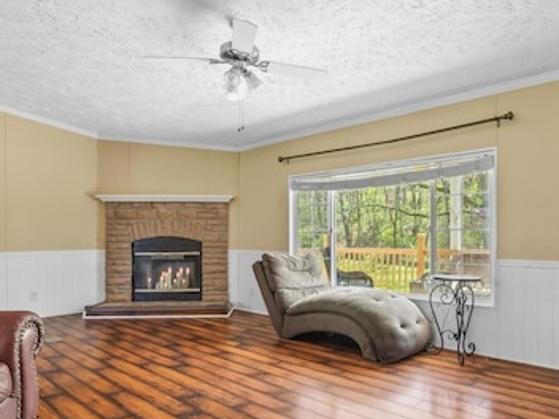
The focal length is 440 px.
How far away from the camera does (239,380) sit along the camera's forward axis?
10.1ft

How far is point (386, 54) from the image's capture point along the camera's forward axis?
334 centimetres

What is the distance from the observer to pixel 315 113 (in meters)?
4.90

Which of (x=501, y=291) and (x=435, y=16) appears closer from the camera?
(x=435, y=16)

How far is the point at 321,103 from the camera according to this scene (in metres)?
4.54

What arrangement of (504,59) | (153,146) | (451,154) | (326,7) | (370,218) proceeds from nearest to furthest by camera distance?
(326,7) → (504,59) → (451,154) → (370,218) → (153,146)

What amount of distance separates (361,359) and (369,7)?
2.60m

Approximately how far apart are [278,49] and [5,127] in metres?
3.43

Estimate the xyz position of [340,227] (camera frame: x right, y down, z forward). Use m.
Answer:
(0.74, 0.23, 5.26)

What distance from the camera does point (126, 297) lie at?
5.99 m

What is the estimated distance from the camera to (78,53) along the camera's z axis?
350cm

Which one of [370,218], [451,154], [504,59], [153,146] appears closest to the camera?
[504,59]

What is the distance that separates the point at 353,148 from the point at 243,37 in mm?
2499

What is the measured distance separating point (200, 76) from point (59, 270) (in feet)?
10.6

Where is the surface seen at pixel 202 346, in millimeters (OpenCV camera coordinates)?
(-700, 1275, 4036)

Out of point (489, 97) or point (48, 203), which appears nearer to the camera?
point (489, 97)

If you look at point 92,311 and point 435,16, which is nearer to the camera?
point 435,16

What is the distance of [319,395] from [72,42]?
2.96m

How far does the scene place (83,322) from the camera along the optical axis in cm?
513

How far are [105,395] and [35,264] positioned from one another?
3086 millimetres

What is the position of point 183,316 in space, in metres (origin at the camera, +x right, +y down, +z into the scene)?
(-1.19, 1.36, 5.53)

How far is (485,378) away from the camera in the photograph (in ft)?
10.0

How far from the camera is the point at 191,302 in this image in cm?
597
